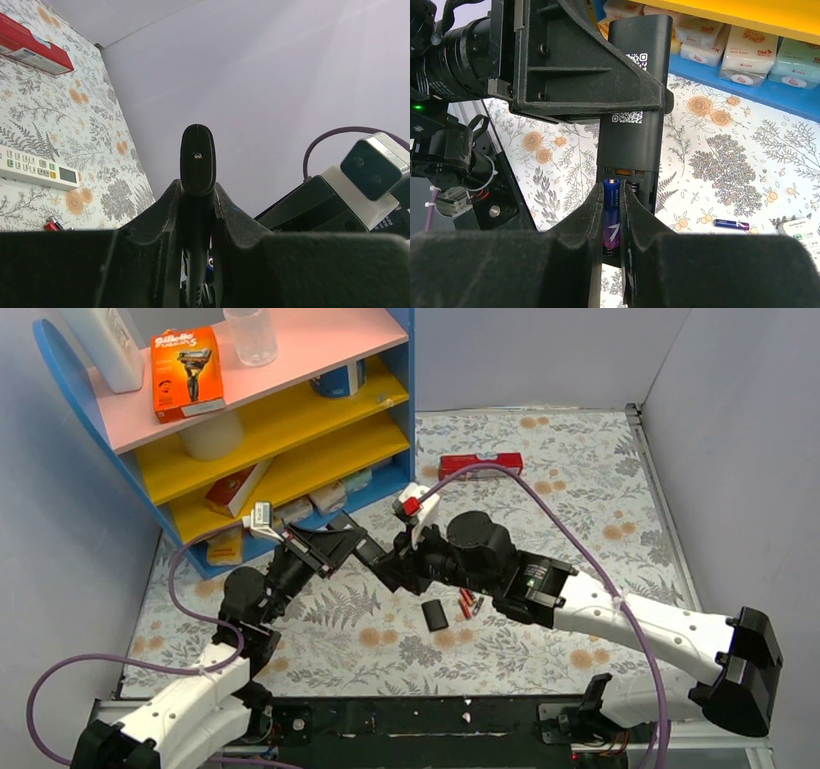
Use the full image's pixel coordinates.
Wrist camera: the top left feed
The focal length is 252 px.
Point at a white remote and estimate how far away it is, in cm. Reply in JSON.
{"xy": [38, 168], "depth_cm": 35.6}
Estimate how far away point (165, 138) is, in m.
0.843
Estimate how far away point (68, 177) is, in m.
0.415
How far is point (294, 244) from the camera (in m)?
0.032
